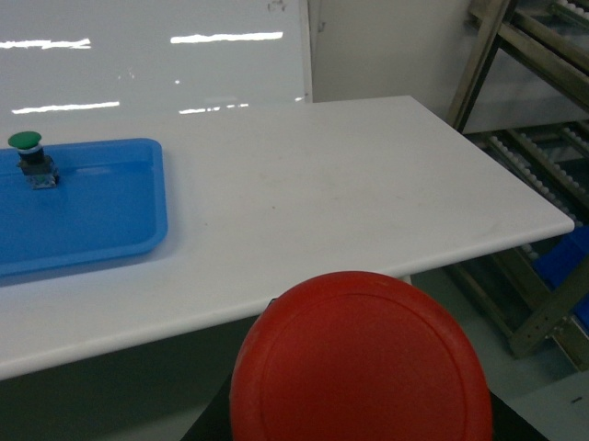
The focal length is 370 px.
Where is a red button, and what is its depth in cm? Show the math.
Pixel: (361, 360)
Opposite edges: (237, 356), (477, 356)
Size in pixels = 477 - 237 = 240 px
True size ~ 4.5 cm
Distance from the camera = focal length * true size / size in pixels = 370 * 4.5 / 240 = 6.9 cm
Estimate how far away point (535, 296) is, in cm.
112.7
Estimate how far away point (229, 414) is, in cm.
7.0
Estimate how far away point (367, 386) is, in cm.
6.6
